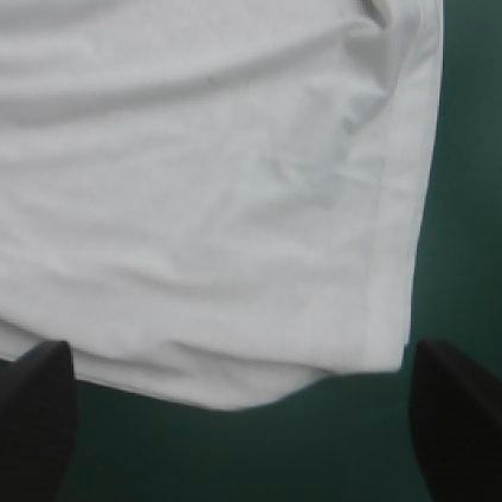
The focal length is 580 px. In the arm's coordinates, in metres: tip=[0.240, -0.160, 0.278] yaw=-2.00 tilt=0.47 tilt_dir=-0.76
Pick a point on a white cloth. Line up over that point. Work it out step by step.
White cloth: at (159, 171)
Spot straight below the gripper: (188, 317)
Error right in the image ≈ -0.013 m
Error up in the image ≈ 0.080 m
Image right, in the arm's axes = (cos(yaw), sin(yaw)) = (cos(-2.00), sin(-2.00)) = (-0.416, -0.909)
Image up, in the arm's axes = (-sin(yaw), cos(yaw)) = (0.909, -0.416)
Move = error right × image right + error up × image up = -0.013 × (-0.416, -0.909) + 0.080 × (0.909, -0.416) = (0.078, -0.021) m
New position = tip + move = (0.240, -0.160) + (0.078, -0.021) = (0.318, -0.181) m
Length of the move = √(0.078² + (-0.021)²) = 0.081 m
Lined up already (within 0.02 m)? 0.081 ≥ 0.02, so no
